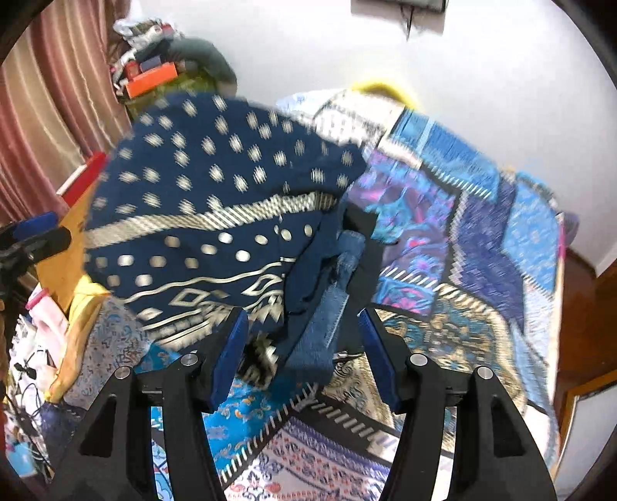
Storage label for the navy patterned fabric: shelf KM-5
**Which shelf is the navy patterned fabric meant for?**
The navy patterned fabric should go on shelf KM-5.

**What is the depth value of the spot at (345, 386) (cm)?**
20.2

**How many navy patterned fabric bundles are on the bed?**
Just one.

**I want to know how far the spot at (402, 371) is from the camera. (in cm)**
6.9

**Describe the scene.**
A gripper with dark arms and blue parts reaches over a bed covered with a colourful patchwork quilt. A bundle of navy fabric with white patterns lies on the bed. There is a pale wall behind, a striped curtain on the left and a cluttered pile of items in the corner.

**From where this photo was taken, how far away is the spot at (207, 351) (cm)?**
7.8

**How much larger is the depth of the patchwork quilt at (481, 239) than that of the spot at (425, 405) (cm)?**
23.2

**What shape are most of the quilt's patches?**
Roughly rectangular.

